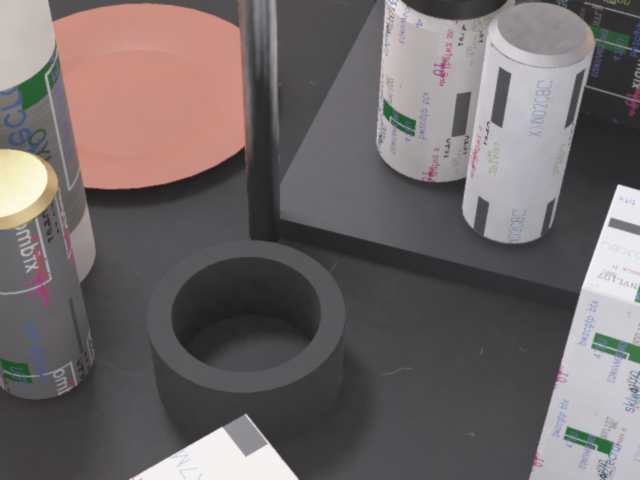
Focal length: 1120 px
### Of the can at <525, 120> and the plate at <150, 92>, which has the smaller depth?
the can

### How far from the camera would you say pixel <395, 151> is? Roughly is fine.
about 669mm

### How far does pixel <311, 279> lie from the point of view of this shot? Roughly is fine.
about 583mm

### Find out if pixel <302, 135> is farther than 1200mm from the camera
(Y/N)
N

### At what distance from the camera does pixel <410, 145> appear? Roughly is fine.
about 657mm

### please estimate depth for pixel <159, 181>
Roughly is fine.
about 681mm

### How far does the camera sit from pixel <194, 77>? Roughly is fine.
about 768mm

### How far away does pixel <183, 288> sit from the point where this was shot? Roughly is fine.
about 581mm

